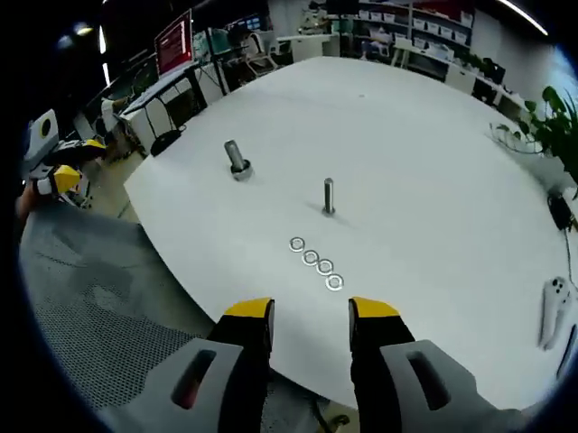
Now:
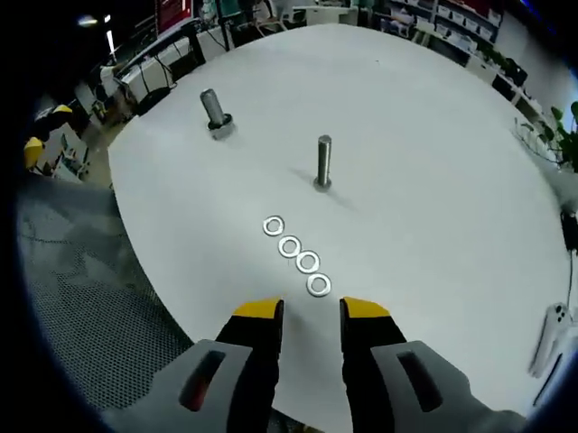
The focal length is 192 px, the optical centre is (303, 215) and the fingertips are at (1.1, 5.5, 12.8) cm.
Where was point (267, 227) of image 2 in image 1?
[292, 246]
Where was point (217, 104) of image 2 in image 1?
[238, 152]
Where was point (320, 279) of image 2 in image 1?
[335, 278]
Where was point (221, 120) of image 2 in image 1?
[242, 165]
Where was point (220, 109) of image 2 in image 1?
[240, 156]
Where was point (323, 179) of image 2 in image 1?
[329, 209]
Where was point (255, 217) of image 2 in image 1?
[280, 243]
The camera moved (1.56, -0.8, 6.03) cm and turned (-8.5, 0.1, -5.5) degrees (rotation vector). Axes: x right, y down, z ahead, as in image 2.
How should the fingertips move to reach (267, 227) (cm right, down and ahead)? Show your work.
Same point in image 1: (292, 246)
Lens distortion: small
Without the rotation = (292, 246) rotated by (8.5, -0.1, 5.5) degrees = (290, 216)
Disparity in x = 290 − 267 = 23 px
Pixels from centre = 290 − 303 = -13 px
Depth = (focal length × move right − pixels from centre × move ahead) / disparity = (192 × 1.56 − (-13) × 6.03) / 23 = (299.52 − (-78.39)) / 23 = 377.91 / 23 = 16.4 cm
Right of the camera = (x − centre x) × depth / focal length = (267 − 303) × 16.4 / 192 = -3.1 cm
Down from the camera = (y − centre y) × depth / focal length = (227 − 215) × 16.4 / 192 = 1.0 cm
From the fingertips = (right, down, depth) − fingertips = (-3.1, 1.0, 16.4) − (1.1, 5.5, 12.8) = (-4.2, -4.5, 3.6) cm
If I closed now, would that point be between the fingertips? no
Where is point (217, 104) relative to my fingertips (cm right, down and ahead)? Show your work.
Same point in image 1: (238, 152)
Lens distortion: too large to triangulate
Depth ≈ 18.5 cm
Right of the camera ≈ -10.4 cm
Down from the camera ≈ -13.4 cm
From the fingertips = (right, down, depth) − fingertips = (-10.4, -13.4, 18.5) − (1.1, 5.5, 12.8) = (-11.5, -18.9, 5.7) cm
If I closed now, would that point be between the fingertips? no
